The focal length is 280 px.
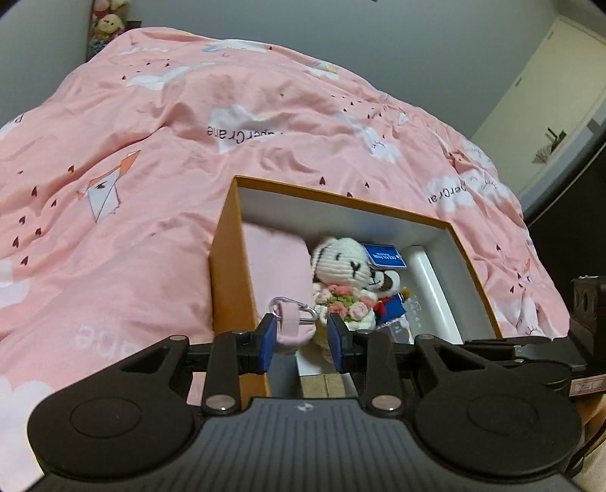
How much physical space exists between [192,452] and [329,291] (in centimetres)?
22.7

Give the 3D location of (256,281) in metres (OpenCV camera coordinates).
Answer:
(-0.038, 0.023, 0.225)

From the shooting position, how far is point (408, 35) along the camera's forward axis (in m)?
1.488

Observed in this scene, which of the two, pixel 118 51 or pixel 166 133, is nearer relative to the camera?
pixel 166 133

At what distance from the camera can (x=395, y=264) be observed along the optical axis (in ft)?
1.065

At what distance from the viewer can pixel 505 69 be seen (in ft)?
5.254

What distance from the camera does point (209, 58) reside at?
598 millimetres

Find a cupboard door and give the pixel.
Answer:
[545,94]

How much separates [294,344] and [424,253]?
0.250 m

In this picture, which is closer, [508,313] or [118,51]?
[508,313]

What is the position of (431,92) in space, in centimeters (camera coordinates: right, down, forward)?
(105.0, -132.4, 189.2)

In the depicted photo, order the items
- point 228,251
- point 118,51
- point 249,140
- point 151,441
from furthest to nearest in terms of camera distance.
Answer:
point 118,51
point 249,140
point 228,251
point 151,441

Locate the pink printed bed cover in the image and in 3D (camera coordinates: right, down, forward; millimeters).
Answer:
(151, 151), at (-232, -154, 363)

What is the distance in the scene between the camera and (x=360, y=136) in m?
0.641

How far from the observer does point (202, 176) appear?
392 mm

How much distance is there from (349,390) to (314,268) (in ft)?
0.416

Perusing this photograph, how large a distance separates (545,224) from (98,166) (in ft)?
8.308

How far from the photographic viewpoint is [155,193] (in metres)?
0.332

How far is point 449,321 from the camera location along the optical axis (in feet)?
1.065
